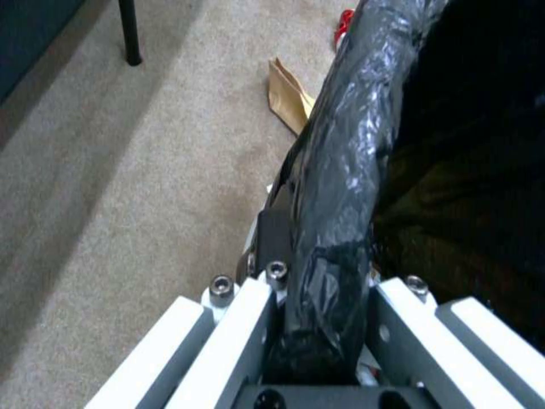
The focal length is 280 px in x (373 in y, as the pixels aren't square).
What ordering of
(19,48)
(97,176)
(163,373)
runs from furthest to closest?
(97,176), (19,48), (163,373)

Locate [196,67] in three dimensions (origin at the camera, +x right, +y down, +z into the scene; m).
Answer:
(-0.159, -0.215, 0.584)

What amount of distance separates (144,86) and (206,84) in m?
0.121

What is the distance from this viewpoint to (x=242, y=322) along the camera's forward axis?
0.076 metres

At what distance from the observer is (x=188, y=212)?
468 mm

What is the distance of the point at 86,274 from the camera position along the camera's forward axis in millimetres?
391

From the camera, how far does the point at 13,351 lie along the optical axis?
339 millimetres

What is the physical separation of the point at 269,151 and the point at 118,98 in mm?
289

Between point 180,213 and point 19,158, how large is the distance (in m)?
0.244

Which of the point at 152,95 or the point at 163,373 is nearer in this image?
the point at 163,373

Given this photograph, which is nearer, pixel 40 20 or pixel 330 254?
pixel 330 254

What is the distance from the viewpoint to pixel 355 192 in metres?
0.078

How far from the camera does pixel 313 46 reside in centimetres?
73.0

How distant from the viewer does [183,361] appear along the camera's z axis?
73mm

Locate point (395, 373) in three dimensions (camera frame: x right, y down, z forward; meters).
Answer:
(0.036, 0.037, 0.080)

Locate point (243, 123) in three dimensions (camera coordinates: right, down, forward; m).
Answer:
(-0.057, -0.123, 0.570)

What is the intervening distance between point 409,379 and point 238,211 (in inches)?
16.92

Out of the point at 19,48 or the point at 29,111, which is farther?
the point at 29,111

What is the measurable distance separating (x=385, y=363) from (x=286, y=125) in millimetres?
539

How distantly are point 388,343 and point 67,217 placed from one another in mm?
472

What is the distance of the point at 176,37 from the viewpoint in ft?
1.959

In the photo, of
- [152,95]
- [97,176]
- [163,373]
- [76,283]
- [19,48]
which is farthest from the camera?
[152,95]

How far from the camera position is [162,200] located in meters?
0.462
